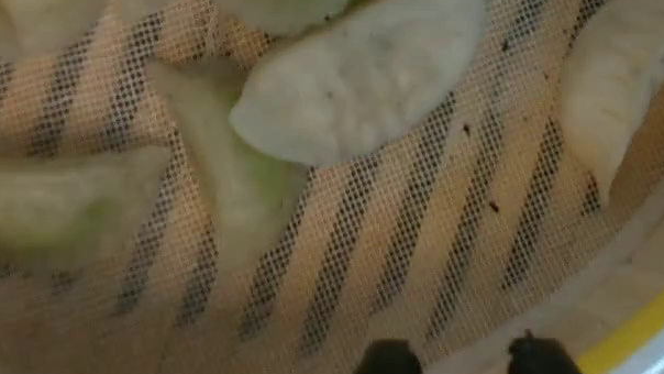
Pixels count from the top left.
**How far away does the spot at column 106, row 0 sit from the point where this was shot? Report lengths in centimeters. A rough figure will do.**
About 22 cm from the camera.

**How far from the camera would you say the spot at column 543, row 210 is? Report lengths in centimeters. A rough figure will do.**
Estimated at 23 cm.

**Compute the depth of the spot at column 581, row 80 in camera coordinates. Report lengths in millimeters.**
Around 221 mm.

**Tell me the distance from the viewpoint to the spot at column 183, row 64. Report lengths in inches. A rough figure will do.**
Its depth is about 9 in.

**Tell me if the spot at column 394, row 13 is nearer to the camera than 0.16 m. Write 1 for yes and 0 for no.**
0

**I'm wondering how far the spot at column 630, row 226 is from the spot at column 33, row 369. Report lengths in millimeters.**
I get 130 mm.

